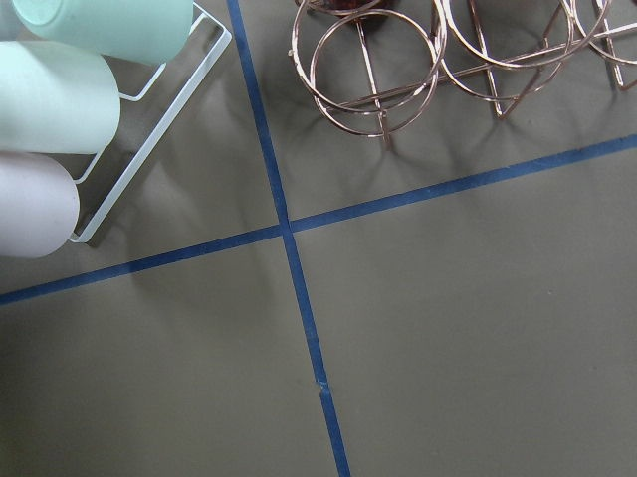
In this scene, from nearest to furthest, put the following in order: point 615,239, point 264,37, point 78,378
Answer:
point 615,239
point 264,37
point 78,378

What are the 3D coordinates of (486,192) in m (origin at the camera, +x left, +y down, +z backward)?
(-0.131, -0.038, -0.362)

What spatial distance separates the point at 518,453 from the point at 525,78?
0.292 meters

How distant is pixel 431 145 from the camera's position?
1.210ft

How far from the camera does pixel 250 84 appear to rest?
0.394 metres

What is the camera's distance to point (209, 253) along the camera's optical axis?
0.401m

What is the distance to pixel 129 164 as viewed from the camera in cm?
40.0

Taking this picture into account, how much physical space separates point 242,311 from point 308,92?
19.3 cm

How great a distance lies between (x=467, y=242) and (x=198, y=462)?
297 mm

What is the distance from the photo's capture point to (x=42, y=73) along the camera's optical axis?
273 mm

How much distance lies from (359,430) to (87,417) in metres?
0.249

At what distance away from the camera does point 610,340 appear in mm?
348

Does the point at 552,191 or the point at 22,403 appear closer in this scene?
the point at 552,191

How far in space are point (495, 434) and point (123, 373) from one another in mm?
320

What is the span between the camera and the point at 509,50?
35.8 cm

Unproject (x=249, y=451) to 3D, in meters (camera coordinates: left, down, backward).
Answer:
(0.060, 0.181, -0.397)

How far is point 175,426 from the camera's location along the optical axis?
0.408 meters

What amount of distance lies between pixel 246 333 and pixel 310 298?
0.064 meters

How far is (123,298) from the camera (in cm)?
41.5

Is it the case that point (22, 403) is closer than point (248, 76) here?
No

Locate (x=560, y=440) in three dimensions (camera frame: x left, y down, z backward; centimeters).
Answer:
(-18.6, 15.4, -35.4)

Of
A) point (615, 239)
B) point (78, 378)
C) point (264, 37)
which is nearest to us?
point (615, 239)

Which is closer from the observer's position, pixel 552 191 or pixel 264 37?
pixel 552 191
